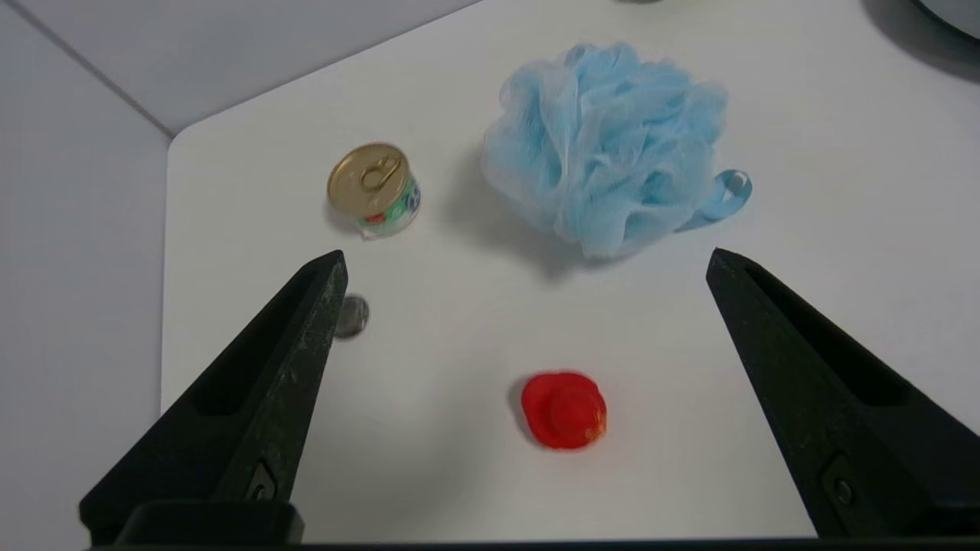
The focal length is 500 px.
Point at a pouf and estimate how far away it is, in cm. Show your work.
Position in the image: (605, 145)
Endpoints: (495, 189), (727, 106)
Span in pixels = √((727 − 495)² + (189 − 106)²) = 246 px
True span ≈ 13.3 cm
Depth = focal length × true span ÷ span in pixels = 500 × 13.3 ÷ 246 = 27.0 cm
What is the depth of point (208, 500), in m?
0.061
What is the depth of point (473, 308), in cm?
34.4
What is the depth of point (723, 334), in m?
0.297
